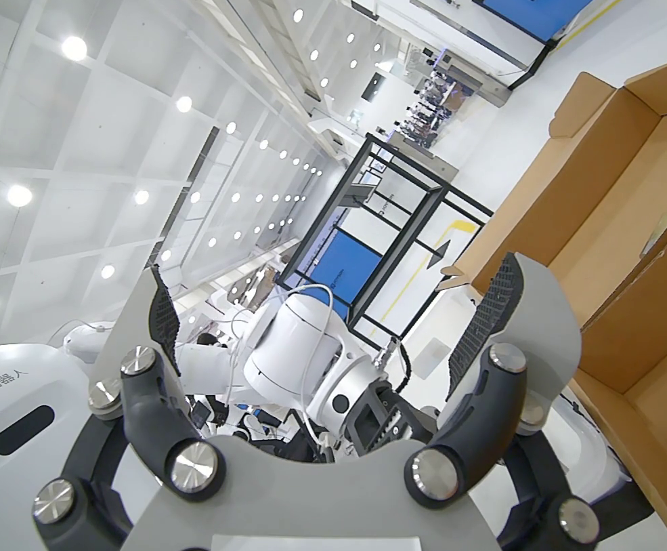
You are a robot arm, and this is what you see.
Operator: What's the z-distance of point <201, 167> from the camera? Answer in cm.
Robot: 431.0 centimetres.
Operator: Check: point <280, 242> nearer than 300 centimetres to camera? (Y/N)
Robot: N.
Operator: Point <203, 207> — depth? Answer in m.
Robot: 4.804 metres.
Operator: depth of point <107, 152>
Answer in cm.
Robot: 320.3 centimetres.
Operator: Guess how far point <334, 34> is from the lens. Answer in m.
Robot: 4.318 metres.
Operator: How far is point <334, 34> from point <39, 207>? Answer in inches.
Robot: 166.8 inches.
